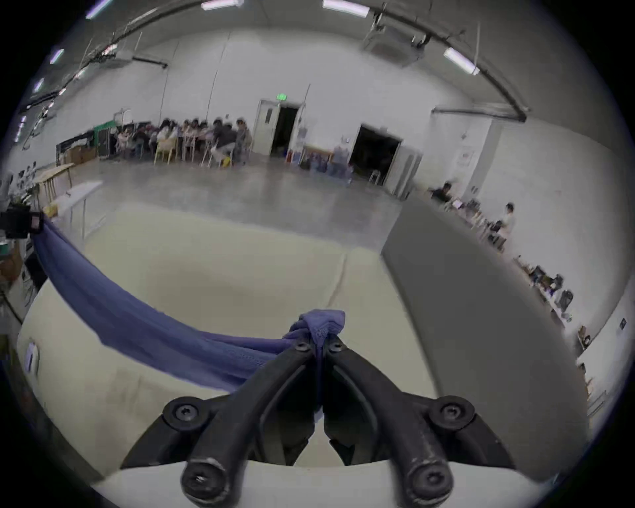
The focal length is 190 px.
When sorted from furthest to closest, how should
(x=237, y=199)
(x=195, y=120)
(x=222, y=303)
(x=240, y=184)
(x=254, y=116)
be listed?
(x=254, y=116) > (x=195, y=120) > (x=240, y=184) > (x=237, y=199) > (x=222, y=303)

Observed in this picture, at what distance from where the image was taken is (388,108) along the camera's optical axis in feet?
16.062

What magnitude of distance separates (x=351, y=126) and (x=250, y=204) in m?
5.051

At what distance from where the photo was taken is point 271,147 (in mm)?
5857

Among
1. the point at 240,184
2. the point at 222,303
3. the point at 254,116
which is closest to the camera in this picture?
the point at 222,303

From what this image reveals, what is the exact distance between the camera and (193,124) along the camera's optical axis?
4128 millimetres

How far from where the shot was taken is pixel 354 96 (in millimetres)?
4746

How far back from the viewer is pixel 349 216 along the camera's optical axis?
10.570ft

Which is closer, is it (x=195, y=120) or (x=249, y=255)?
(x=249, y=255)

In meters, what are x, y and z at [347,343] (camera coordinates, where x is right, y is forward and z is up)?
(0.110, 0.632, -0.325)

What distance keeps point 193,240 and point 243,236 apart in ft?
0.937

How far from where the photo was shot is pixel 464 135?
16.240 feet

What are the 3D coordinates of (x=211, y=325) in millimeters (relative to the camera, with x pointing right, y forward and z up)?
(-360, 544, -243)

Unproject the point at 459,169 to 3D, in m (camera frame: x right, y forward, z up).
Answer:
(5.465, 5.407, 3.277)

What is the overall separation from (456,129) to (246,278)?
8676 mm

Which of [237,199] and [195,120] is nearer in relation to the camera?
[237,199]

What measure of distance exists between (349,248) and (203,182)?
309.8cm

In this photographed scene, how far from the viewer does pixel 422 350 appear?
2.157 feet

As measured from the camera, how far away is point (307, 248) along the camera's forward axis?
1.076 meters

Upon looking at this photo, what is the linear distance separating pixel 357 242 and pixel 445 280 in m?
1.885

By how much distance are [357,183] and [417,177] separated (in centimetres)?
254.8

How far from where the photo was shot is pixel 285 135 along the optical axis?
575.9cm
